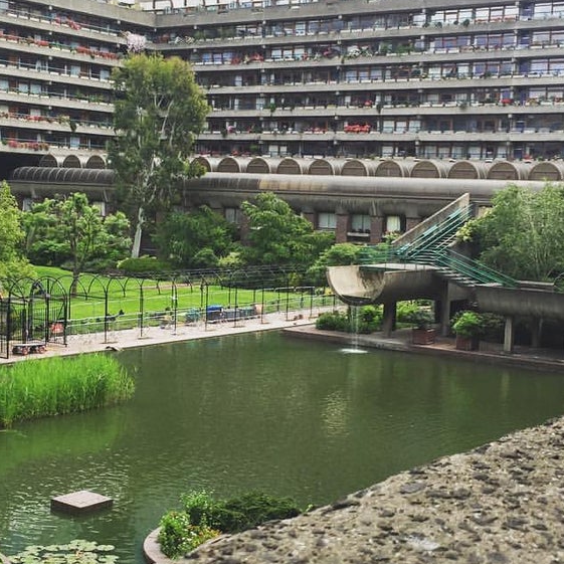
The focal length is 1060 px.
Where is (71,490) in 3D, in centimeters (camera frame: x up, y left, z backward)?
(-497, 502, -2516)

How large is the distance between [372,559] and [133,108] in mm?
71419

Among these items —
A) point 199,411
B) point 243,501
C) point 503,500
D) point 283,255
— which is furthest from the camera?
point 283,255

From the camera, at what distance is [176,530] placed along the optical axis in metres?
20.0

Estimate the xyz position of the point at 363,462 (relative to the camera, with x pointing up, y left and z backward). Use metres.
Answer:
(-4.88, -2.20, -28.35)

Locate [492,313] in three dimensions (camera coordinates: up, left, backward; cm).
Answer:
(-145, -975, -4889)

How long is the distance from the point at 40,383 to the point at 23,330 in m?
13.0

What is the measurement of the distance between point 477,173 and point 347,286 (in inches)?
980

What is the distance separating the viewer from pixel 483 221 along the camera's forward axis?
54293 mm

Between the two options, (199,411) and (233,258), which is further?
(233,258)

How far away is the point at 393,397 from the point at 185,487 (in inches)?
555

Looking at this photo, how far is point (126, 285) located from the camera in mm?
62311

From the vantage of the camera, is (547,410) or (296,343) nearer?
(547,410)

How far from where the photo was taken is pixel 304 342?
168 feet

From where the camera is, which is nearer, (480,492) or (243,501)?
(480,492)

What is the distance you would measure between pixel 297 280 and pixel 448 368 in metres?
25.7

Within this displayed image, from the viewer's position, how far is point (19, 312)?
4582 centimetres

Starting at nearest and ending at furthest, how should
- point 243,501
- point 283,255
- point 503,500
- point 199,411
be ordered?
point 503,500
point 243,501
point 199,411
point 283,255

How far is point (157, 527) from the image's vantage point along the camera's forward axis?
73.5 ft

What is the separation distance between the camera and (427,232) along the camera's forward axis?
56.3 meters

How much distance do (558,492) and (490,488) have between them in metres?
0.89

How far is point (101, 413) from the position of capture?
3333 cm

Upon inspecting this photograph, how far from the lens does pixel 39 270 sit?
240 ft
